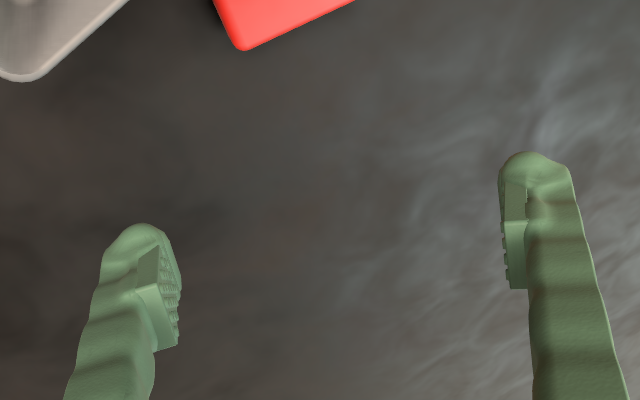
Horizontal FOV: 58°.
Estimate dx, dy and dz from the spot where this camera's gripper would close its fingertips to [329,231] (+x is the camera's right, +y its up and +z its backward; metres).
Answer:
(0.002, -0.012, -0.183)

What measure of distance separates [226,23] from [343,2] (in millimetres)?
50

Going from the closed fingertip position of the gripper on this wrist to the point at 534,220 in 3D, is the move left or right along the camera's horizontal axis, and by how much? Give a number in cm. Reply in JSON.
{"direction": "right", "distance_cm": 4.4}

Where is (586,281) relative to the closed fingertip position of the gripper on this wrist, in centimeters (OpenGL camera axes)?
(4.5, -0.7, 6.8)

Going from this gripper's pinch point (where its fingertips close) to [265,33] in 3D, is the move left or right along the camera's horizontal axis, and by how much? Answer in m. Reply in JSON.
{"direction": "left", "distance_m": 0.027}

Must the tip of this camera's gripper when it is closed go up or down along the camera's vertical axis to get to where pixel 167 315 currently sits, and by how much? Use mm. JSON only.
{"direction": "down", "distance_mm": 21}

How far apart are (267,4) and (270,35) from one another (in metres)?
0.014

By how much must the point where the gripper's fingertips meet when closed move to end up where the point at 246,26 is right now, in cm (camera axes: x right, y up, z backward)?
(-3.4, 7.8, -6.0)

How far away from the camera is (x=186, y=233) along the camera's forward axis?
31.6 cm

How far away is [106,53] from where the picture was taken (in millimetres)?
238

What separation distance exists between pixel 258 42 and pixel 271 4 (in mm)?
17

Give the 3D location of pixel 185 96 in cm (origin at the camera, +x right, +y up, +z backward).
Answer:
(-6.2, 4.7, -26.3)

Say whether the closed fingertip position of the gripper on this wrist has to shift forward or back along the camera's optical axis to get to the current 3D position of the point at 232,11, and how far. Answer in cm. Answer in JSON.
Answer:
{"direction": "forward", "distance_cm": 5.4}

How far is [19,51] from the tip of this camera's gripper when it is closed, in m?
0.114

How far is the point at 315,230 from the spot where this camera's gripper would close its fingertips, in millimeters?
179

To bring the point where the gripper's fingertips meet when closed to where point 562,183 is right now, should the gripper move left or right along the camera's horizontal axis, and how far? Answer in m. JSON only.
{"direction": "right", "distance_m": 0.057}

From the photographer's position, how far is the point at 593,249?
1.607ft

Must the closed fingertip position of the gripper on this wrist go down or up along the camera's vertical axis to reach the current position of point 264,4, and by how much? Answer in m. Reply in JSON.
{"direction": "up", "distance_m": 0.086}

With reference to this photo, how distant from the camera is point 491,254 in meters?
0.438

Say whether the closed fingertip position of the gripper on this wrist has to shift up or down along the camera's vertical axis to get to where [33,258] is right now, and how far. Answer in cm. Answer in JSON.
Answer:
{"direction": "down", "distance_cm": 2.2}
